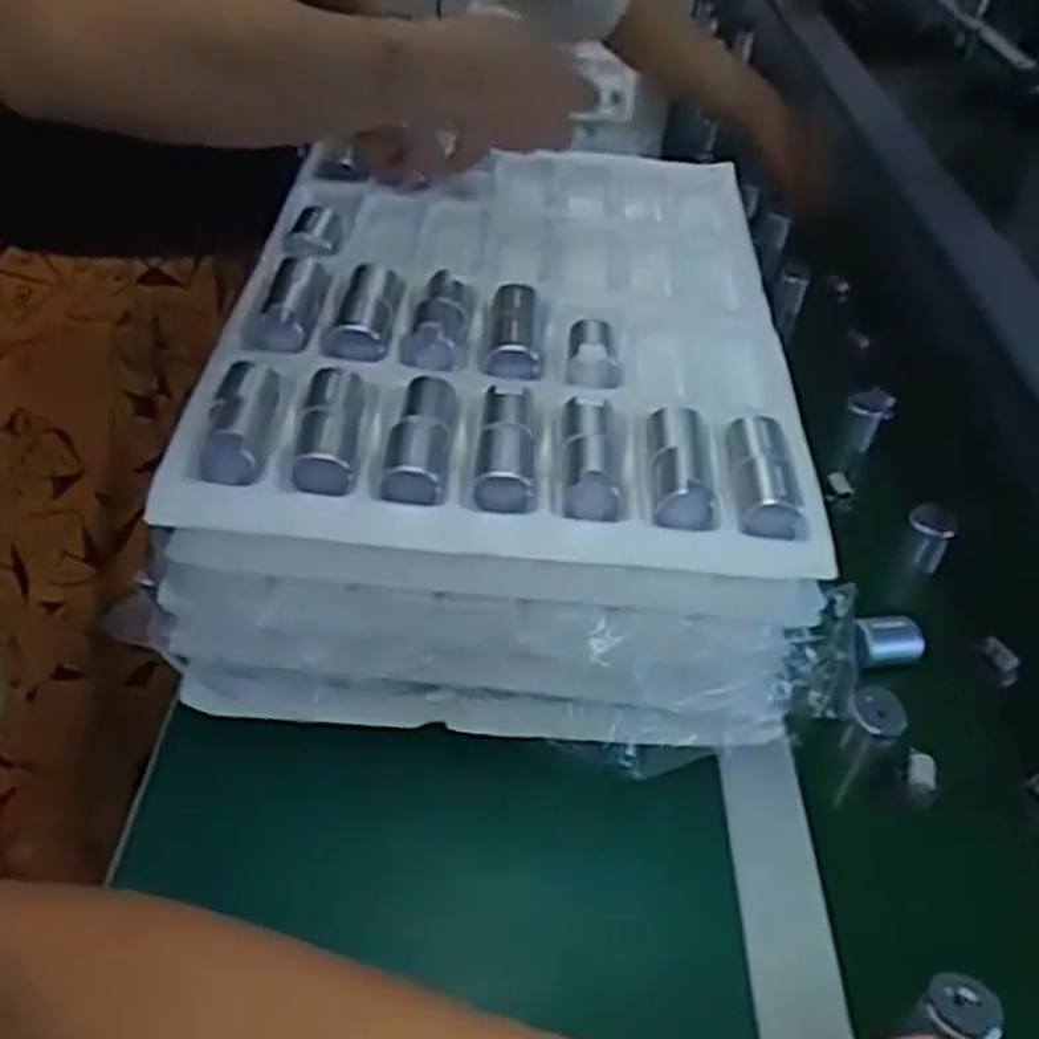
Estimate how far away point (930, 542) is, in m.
0.696
